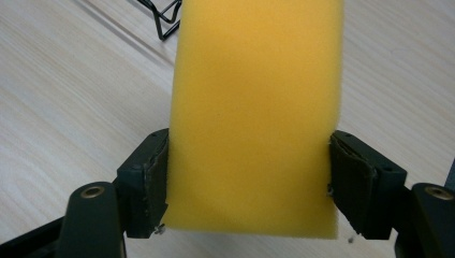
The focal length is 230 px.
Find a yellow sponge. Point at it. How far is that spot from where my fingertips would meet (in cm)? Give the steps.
Where the fingertips would meet: pixel (245, 142), depth ~ 11.2 cm
Yellow sponge: pixel (257, 94), depth ~ 9.3 cm
Forward = object depth - fingertip depth = 9.3 - 11.2 = -1.9 cm
Right of the fingertips ~ 0.3 cm
Down from the fingertips ~ -2.0 cm
Distance = sqrt(forward**2 + right**2 + down**2) = sqrt((-1.9)**2 + 0.3**2 + (-2.0)**2) = 2.8 cm
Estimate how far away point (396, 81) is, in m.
0.24
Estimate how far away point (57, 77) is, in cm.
19.9
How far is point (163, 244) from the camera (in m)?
0.17
